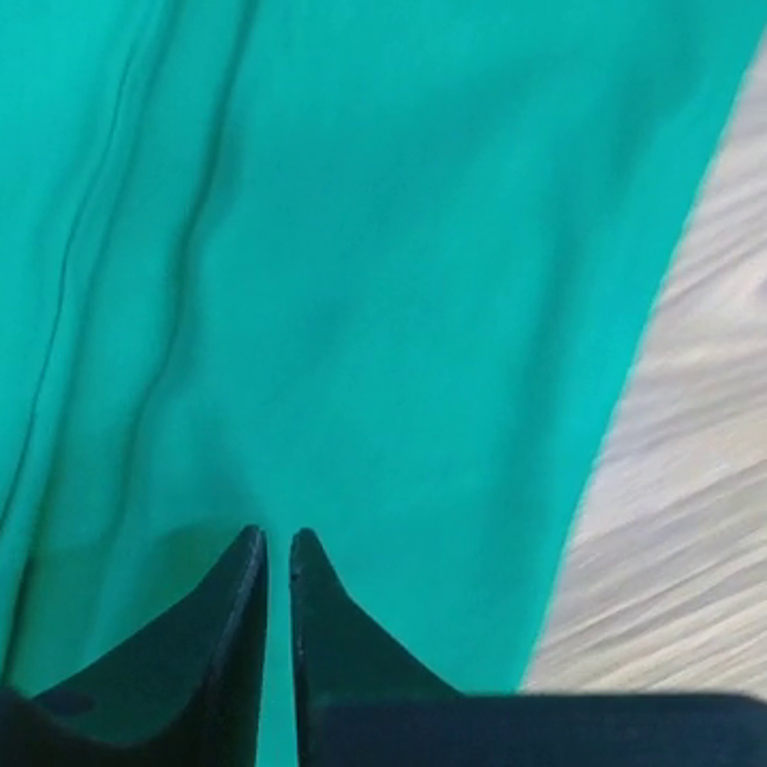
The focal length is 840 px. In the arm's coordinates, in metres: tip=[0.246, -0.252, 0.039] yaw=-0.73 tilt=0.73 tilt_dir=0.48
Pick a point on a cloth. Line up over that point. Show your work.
Cloth: pixel (60, 253)
Spot straight below the gripper: (242, 509)
Gap right in the picture ≈ -0.033 m
Gap up in the picture ≈ 0.052 m
Picture right, in the arm's axes = (cos(yaw), sin(yaw)) = (cos(-0.73), sin(-0.73)) = (0.745, -0.667)
Picture up, in the arm's axes = (-sin(yaw), cos(yaw)) = (0.667, 0.745)
Move = gap right × picture right + gap up × picture up = -0.033 × (0.745, -0.667) + 0.052 × (0.667, 0.745) = (0.010, 0.061) m
Goal = tip + move = (0.246, -0.252) + (0.010, 0.061) = (0.256, -0.191) m
Length of the move = √(0.010² + 0.061²) = 0.062 m
Lined up already (within 0.02 m)? 0.062 ≥ 0.02, so no
